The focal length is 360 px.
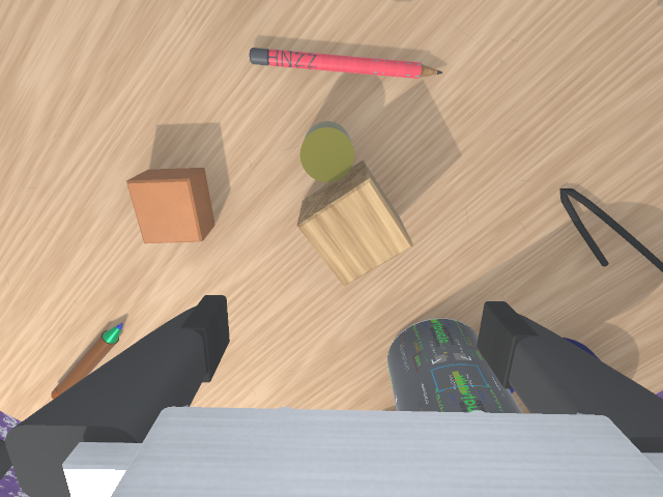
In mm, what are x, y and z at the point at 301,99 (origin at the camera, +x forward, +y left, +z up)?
(206, 17, 85)

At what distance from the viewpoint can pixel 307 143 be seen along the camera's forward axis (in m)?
0.189

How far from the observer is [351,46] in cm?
19.4

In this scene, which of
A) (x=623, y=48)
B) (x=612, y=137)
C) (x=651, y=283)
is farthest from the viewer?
(x=651, y=283)

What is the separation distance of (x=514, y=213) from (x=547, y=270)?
0.054 m

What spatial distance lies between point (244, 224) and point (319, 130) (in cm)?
8.5

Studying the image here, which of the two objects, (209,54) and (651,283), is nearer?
(209,54)

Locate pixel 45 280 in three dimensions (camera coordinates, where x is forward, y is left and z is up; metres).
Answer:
(0.256, 0.203, -0.022)

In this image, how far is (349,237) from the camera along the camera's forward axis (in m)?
0.193

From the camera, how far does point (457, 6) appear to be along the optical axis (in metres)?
0.187

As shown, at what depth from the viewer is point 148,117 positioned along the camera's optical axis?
0.687 feet

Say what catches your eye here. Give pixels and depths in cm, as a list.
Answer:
- block [172, 205]: 20.2 cm
- pen [340, 63]: 19.1 cm
- cylinder [326, 152]: 19.1 cm
- marker [89, 359]: 27.2 cm
- cube [353, 225]: 19.0 cm

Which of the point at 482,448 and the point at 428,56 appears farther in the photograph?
the point at 428,56

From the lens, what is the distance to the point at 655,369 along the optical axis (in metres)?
0.295

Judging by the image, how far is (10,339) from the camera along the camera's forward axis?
27.9 centimetres

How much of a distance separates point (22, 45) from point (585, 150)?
324 mm

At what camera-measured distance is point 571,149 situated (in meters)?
0.218

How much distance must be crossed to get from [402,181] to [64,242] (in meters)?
0.228
